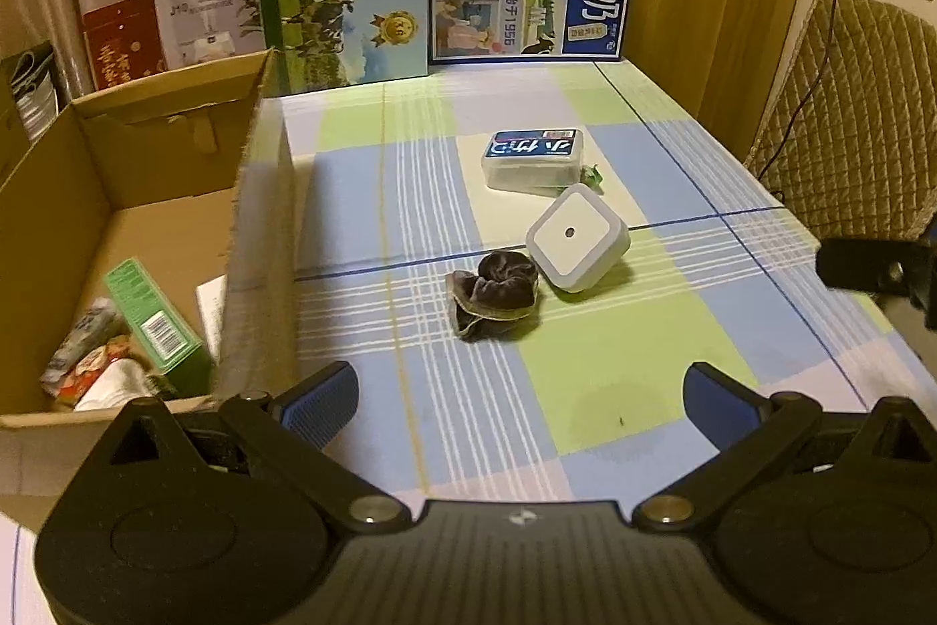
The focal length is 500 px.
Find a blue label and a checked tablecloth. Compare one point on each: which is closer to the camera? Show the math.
Blue label: at (535, 157), depth ≈ 41.9 cm
Checked tablecloth: at (655, 356), depth ≈ 32.1 cm
Compare the depths: 32.1 < 41.9
Closer: checked tablecloth
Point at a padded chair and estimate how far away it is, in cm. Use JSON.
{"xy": [883, 109], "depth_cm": 65.9}
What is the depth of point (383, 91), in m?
0.583
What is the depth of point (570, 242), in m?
0.351
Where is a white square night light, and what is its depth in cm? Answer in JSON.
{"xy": [579, 240], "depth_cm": 34.7}
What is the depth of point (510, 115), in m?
0.552
